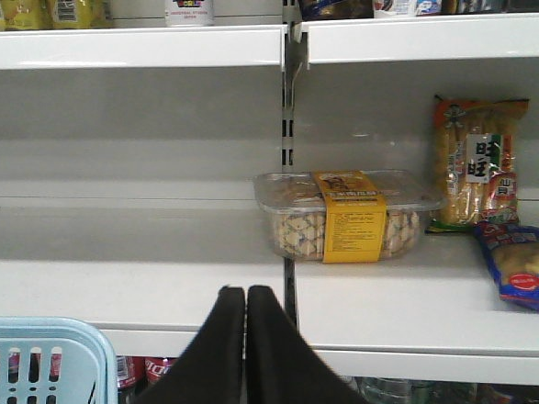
L/R offset from the fingertips to the basket:
Left: 18cm
the basket vertical displacement from TCP boresight, wrist camera:
Down: 21cm
forward reach from the fingertips to the basket:
21cm
